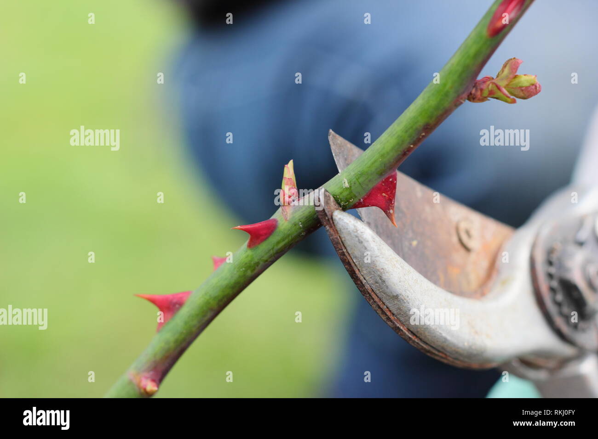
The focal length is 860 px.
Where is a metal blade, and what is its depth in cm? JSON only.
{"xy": [434, 231], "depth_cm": 23.7}
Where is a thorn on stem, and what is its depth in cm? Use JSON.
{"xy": [167, 304], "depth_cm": 19.9}
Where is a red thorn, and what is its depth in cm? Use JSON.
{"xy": [382, 197], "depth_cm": 17.8}
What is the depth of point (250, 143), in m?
0.344
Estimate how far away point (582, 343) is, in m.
0.253
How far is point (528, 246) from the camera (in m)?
0.252
